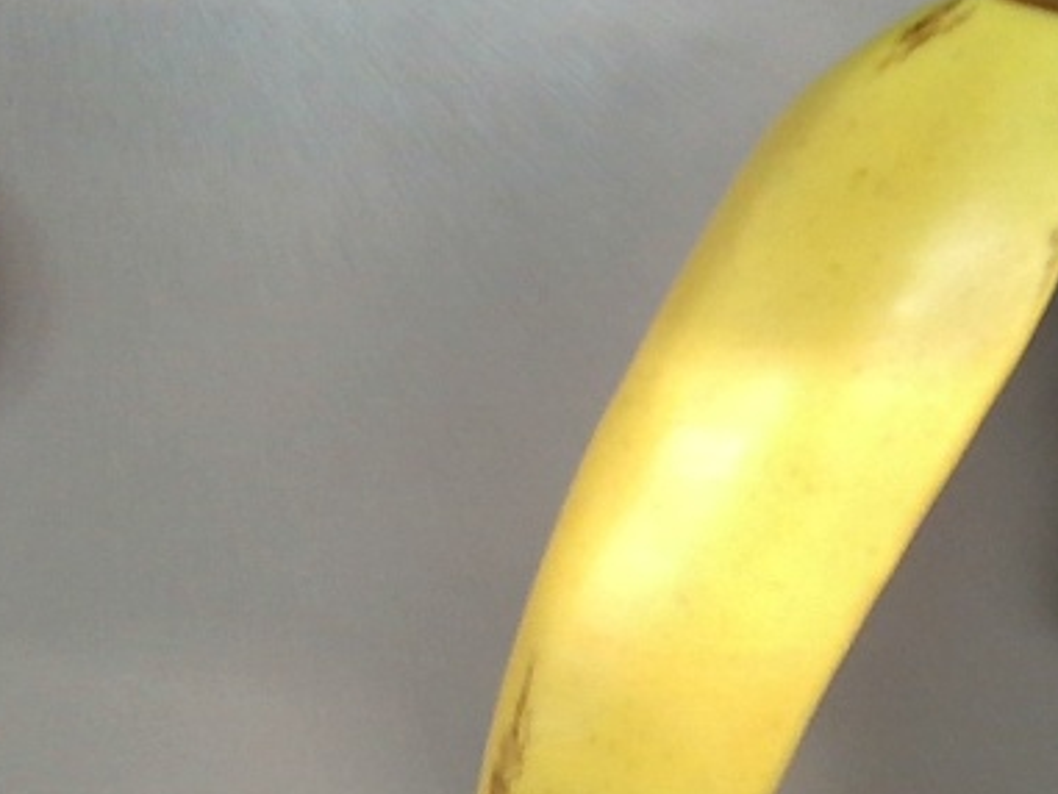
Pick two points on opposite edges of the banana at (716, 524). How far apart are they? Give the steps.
Physical size ≈ 3.6 cm
Edge pixels: (581, 470), (880, 591)
Size in pixels = √((880 - 581)² + (591 - 470)²) = 323 px
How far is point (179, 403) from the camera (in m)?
0.235
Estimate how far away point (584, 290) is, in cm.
21.0
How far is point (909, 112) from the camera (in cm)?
10.8
